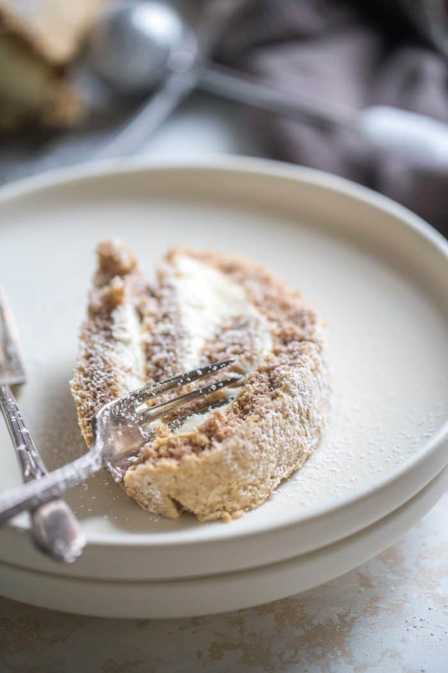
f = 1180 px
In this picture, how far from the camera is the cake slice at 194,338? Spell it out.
Thirty-nine centimetres
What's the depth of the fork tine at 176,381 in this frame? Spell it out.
Thirty-six centimetres
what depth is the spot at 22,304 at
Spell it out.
Forty-four centimetres
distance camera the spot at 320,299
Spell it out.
Forty-three centimetres
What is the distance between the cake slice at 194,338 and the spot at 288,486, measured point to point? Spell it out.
Seven centimetres
